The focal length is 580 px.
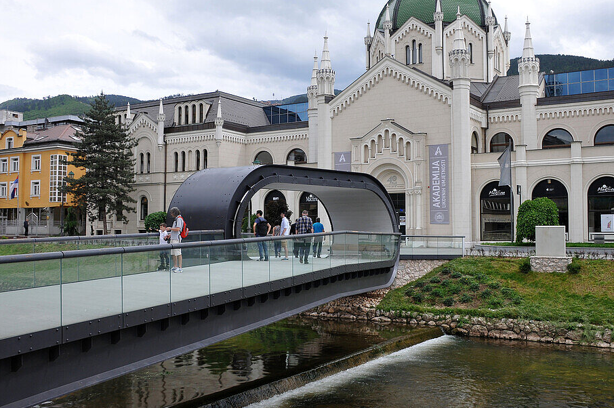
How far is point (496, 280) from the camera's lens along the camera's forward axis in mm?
28434

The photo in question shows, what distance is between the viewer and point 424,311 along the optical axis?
1075 inches

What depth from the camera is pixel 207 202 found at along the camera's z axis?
1977cm

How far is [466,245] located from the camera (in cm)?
3366

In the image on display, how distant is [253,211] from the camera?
53.6 metres

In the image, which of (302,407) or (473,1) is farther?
(473,1)

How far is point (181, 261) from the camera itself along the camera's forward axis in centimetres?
1256

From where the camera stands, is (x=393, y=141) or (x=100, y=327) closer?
(x=100, y=327)

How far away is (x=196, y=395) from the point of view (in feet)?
54.1

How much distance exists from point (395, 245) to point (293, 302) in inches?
440

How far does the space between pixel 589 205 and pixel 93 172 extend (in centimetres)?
4077

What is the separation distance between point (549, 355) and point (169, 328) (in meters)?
15.4

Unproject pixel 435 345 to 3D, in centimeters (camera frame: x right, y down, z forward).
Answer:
(508, 561, 2310)

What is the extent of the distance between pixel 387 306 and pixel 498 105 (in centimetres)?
2321

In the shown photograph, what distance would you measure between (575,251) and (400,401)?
17760 mm

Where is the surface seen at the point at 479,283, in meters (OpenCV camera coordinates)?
(8.38, 3.86, 28.28)

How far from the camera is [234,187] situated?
63.5 feet

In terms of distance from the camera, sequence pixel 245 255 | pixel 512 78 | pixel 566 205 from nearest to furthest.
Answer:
pixel 245 255, pixel 566 205, pixel 512 78

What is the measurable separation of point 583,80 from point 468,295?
44937 mm

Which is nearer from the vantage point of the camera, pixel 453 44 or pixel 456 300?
pixel 456 300

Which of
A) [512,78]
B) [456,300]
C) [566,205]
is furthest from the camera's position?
[512,78]

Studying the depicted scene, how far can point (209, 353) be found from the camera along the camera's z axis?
21.9 metres

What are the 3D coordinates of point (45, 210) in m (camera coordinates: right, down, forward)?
(-27.03, 0.65, 60.89)
